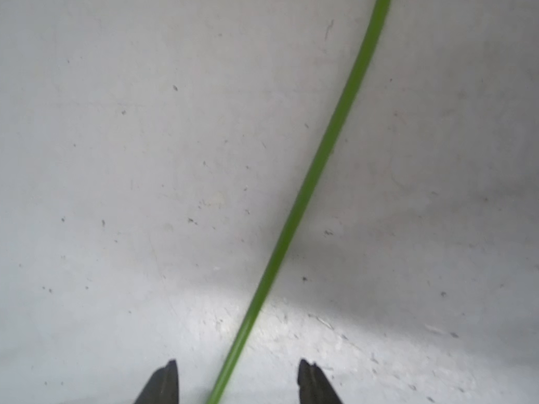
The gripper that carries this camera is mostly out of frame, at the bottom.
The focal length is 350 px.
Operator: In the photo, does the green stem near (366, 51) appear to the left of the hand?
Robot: nope
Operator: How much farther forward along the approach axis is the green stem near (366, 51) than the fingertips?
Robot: 2.8 in or so.
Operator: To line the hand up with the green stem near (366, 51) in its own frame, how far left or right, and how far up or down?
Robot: It's 1.8 in right and 2.9 in up.
